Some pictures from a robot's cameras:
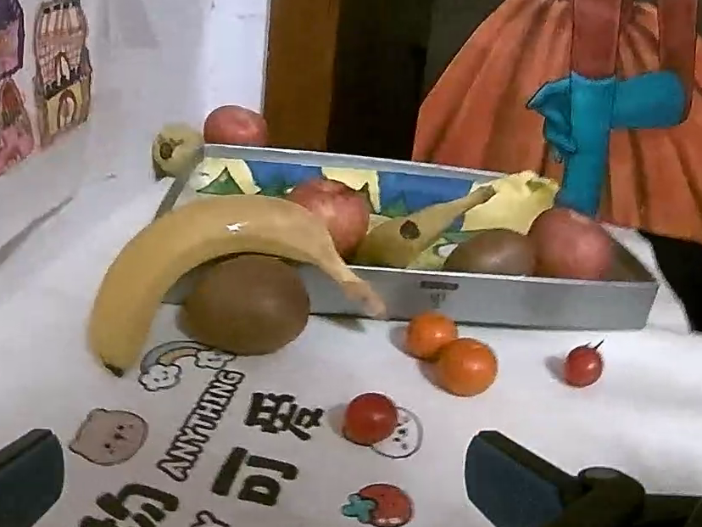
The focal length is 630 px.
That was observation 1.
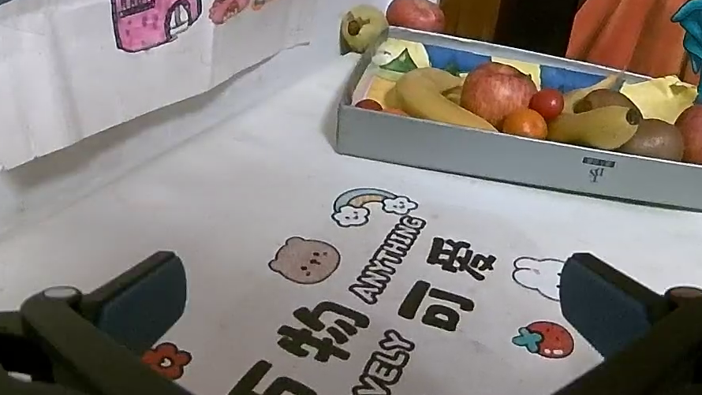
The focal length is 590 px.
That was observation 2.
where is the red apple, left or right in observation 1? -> left
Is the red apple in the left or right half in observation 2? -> right
